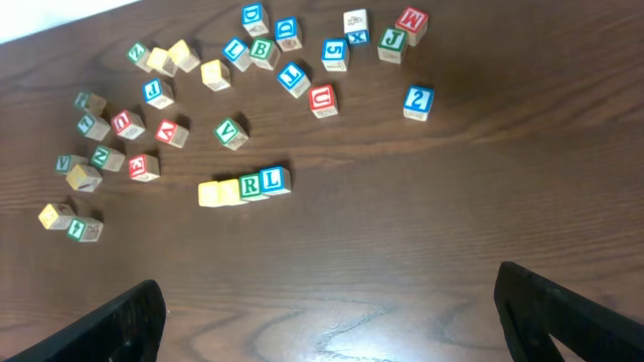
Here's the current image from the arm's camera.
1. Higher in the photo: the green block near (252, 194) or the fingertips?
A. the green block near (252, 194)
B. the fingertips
A
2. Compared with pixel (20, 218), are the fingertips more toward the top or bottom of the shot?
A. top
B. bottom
B
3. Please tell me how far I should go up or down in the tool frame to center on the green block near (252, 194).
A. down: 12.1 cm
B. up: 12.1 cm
A
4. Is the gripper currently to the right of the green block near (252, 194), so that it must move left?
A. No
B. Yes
B
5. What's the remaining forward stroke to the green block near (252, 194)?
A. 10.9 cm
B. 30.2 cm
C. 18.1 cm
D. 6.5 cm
B
